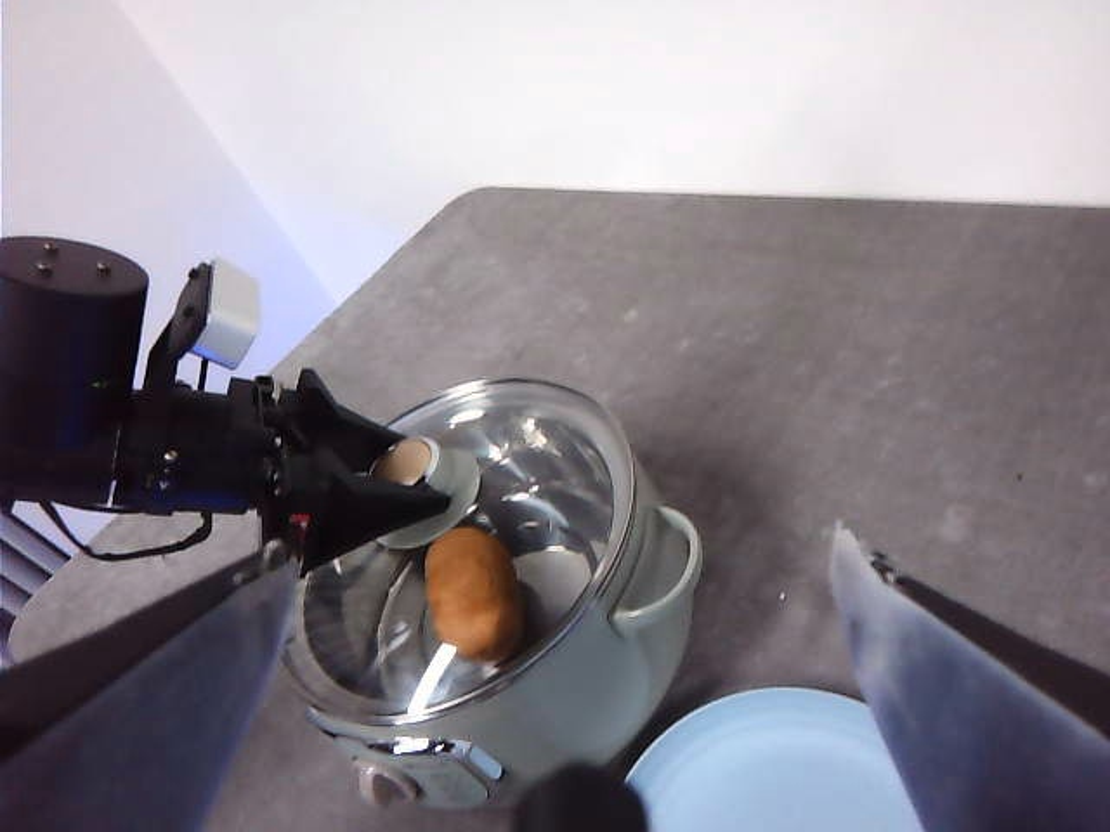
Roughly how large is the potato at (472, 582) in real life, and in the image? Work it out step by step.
Real size ≈ 8.3 cm
Opposite edges: (468, 528), (480, 661)
Size in the image = √((480 − 468)² + (661 − 528)²) = 134 px
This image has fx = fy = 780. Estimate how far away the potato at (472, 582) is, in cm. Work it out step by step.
Distance from the camera = focal length × real size / size in the image = 780 × 8.3 / 134 = 48.3 cm
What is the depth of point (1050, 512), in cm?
48.0
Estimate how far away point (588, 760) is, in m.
0.44
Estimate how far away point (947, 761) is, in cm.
10.1
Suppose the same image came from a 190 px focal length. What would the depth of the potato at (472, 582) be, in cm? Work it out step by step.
Distance from the camera = focal length × real size / size in the image = 190 × 8.3 / 134 = 11.8 cm
